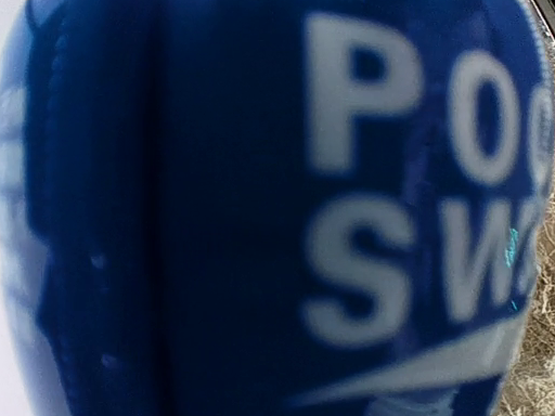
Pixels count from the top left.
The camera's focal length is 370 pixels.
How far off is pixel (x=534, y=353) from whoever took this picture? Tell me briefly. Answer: The camera is 23.9 cm from pixel (x=534, y=353).
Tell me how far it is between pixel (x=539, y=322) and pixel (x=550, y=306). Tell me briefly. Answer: Best guess: 1.6 cm.
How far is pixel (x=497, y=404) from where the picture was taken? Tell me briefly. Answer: Roughly 25.1 cm from the viewpoint.
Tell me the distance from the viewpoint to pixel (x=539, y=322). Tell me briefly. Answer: Depth: 23.9 cm.
